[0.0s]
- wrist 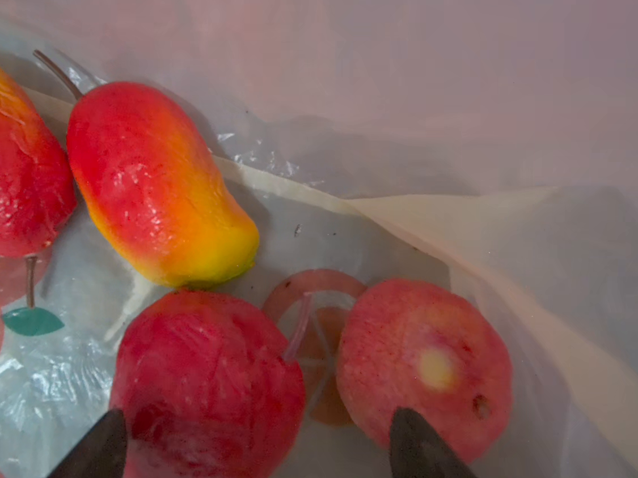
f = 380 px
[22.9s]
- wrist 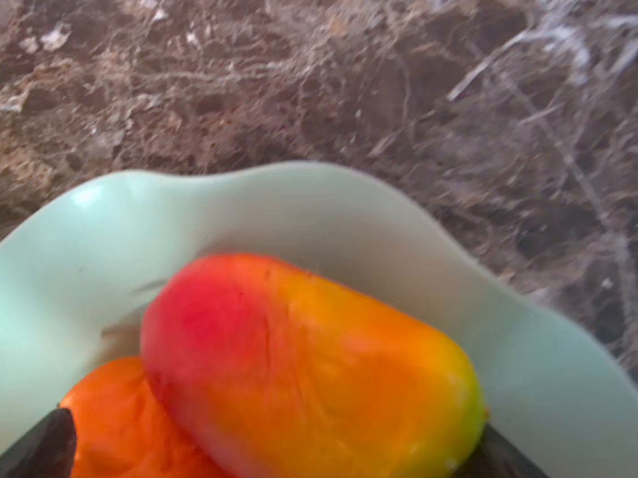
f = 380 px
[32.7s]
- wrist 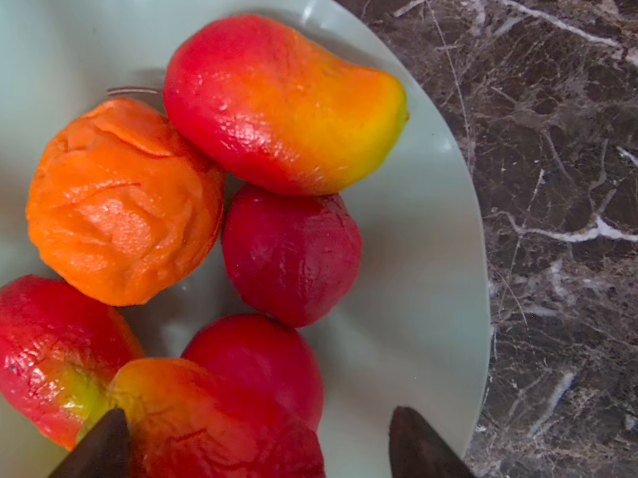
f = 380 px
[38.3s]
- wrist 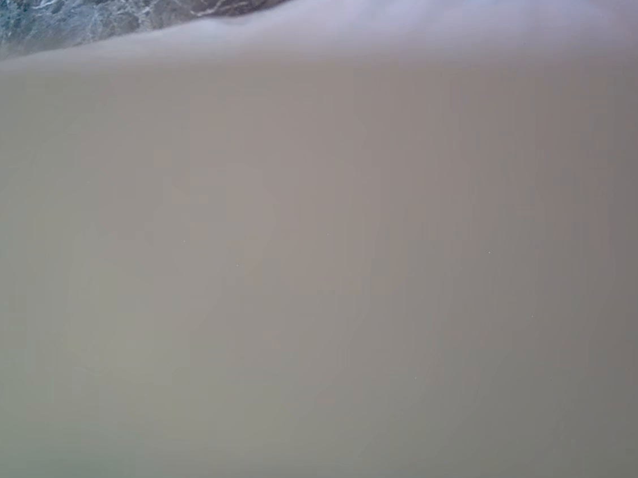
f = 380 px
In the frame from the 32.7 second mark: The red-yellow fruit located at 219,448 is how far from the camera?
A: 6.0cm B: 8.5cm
B
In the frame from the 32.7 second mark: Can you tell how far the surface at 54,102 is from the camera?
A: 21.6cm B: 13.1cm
B
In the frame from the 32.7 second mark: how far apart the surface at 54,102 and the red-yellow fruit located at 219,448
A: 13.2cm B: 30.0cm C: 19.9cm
A
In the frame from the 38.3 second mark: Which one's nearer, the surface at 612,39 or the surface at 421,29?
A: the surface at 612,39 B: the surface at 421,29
A
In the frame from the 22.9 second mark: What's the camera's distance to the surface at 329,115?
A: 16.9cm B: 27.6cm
A
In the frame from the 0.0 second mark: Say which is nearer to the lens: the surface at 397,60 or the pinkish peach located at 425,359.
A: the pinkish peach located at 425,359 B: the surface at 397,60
A
